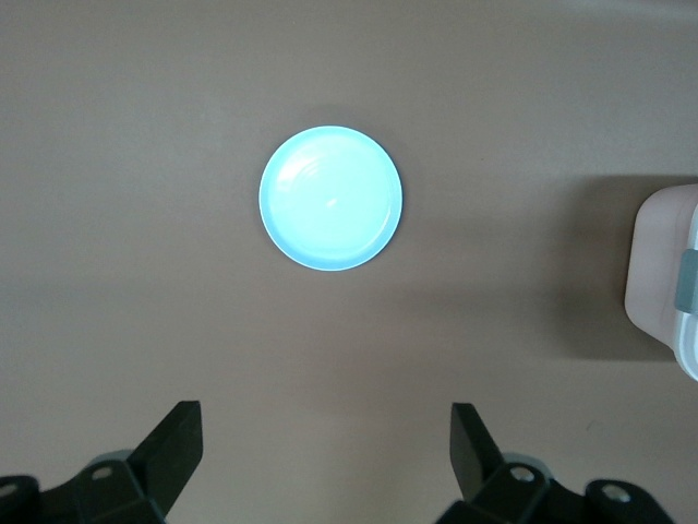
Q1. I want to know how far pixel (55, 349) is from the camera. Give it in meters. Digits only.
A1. 0.612

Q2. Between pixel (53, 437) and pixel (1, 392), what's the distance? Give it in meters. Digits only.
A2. 0.100

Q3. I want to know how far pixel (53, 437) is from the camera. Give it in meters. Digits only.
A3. 0.636

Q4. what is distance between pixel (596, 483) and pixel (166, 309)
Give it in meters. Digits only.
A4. 0.592

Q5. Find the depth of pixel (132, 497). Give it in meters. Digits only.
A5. 0.094

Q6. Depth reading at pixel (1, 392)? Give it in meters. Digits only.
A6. 0.625

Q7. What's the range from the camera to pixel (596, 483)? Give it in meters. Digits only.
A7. 0.102

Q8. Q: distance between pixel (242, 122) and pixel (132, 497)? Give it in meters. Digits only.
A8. 0.524

